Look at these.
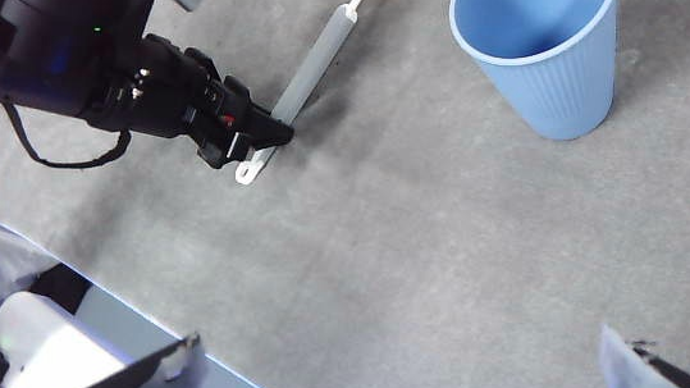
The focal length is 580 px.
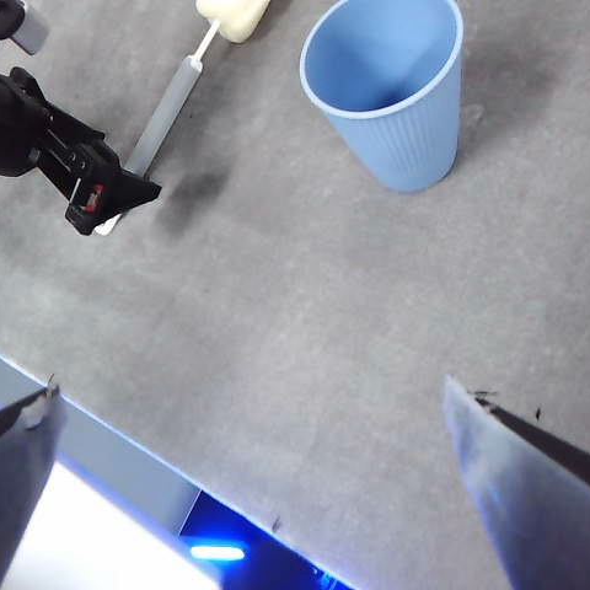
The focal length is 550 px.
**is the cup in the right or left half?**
right

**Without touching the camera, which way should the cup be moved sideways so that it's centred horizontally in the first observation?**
left

